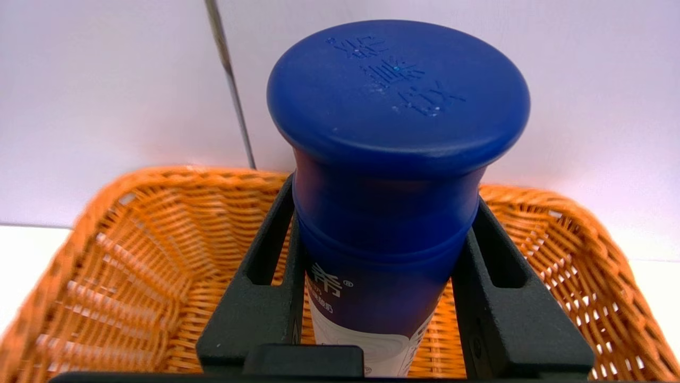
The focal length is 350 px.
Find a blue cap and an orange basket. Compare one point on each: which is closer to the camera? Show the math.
Blue cap: pixel (397, 97), depth ~ 6.4 cm
Orange basket: pixel (124, 298), depth ~ 20.4 cm
Comparison: 6.4 < 20.4
Answer: blue cap
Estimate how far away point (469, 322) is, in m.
0.08
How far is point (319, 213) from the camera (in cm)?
7.5
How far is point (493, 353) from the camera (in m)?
0.07
